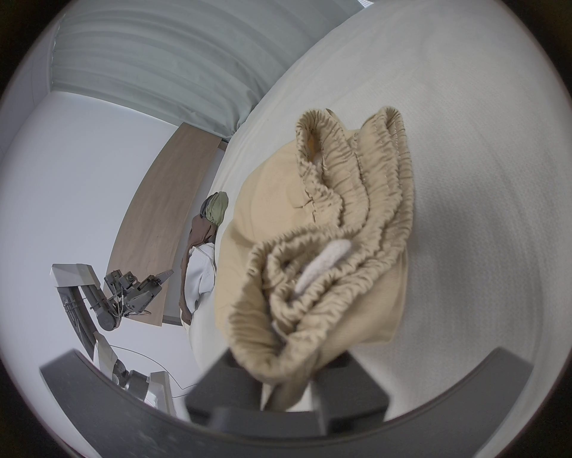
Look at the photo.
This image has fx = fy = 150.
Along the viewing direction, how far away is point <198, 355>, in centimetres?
31.3 cm or so.

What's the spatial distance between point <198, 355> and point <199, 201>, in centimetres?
Best guess: 93.9 cm.

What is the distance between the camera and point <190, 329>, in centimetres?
Close to 43.7 cm.

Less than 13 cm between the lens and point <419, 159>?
Yes

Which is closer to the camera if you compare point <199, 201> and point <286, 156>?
Point <286, 156> is nearer.

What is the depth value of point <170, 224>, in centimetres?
83.7 cm from the camera.

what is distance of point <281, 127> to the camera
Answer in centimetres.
Estimated at 30.2 cm.

